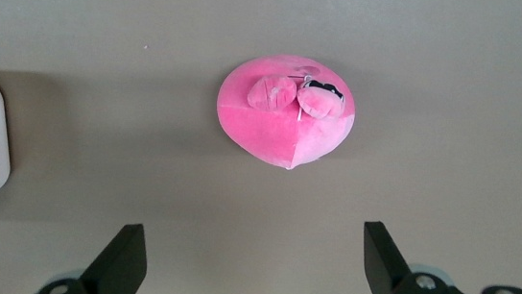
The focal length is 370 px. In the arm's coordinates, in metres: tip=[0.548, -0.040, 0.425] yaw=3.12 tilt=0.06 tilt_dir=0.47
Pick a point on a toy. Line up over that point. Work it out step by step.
Toy: pixel (287, 110)
Where the gripper would land: (280, 113)
Error right in the image ≈ 0.009 m
Error up in the image ≈ 0.003 m
Image right, in the arm's axes = (cos(yaw), sin(yaw)) = (cos(3.12), sin(3.12)) = (-1.000, 0.022)
Image up, in the arm's axes = (-sin(yaw), cos(yaw)) = (-0.022, -1.000)
Move = error right × image right + error up × image up = 0.009 × (-1.000, 0.022) + 0.003 × (-0.022, -1.000) = (-0.009, -0.003) m
Target = tip + move = (0.548, -0.040) + (-0.009, -0.003) = (0.539, -0.043) m
Distance to move = √((-0.009)² + (-0.003)²) = 0.009 m
Lined up before moving (within 0.02 m)? 0.009 < 0.02, so yes
